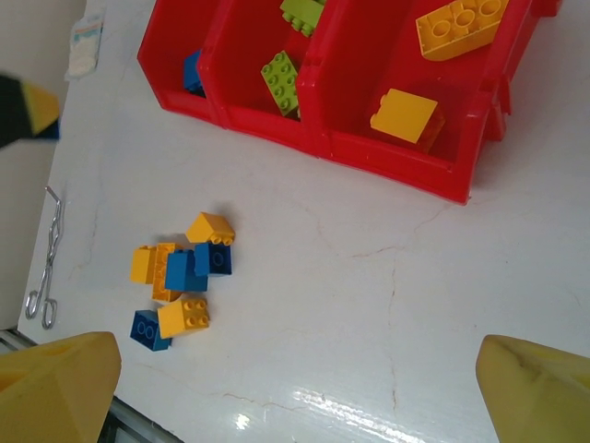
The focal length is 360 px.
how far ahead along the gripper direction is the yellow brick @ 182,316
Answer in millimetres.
207
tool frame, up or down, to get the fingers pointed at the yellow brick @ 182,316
down
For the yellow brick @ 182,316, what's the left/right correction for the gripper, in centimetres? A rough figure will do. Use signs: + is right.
-11
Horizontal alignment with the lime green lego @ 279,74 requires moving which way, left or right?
left
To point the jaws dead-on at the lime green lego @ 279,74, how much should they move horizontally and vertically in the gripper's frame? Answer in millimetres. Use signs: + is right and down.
-17, -43
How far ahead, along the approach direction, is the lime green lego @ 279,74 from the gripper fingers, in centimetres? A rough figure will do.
30
